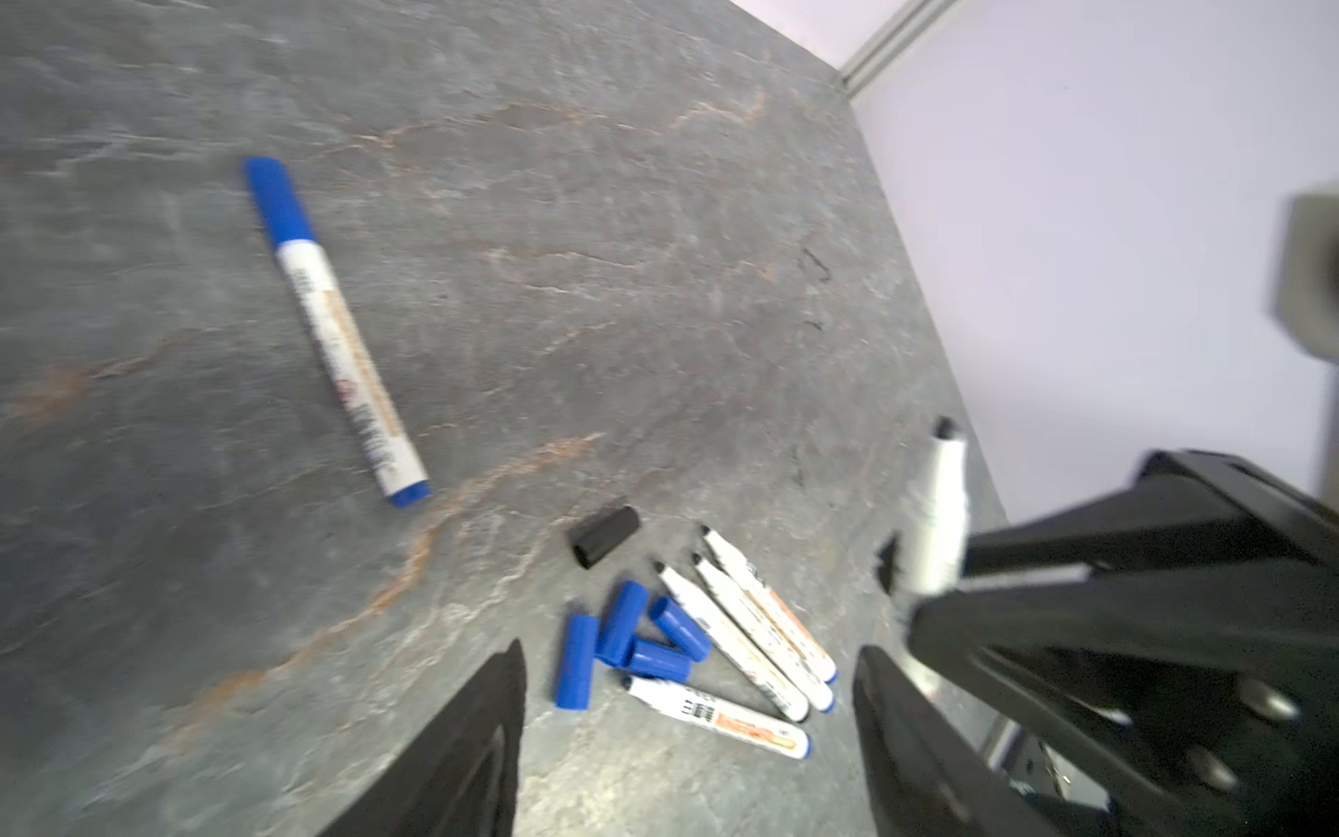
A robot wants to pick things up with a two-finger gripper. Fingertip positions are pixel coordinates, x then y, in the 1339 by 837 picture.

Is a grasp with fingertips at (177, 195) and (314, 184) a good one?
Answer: No

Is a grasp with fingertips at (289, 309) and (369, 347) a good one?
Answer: No

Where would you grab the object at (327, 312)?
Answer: [[280, 349], [382, 326]]

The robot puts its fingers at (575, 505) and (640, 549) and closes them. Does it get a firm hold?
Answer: Yes

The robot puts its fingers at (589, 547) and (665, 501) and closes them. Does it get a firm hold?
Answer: No

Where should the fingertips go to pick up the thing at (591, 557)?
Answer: [[552, 580], [644, 499]]

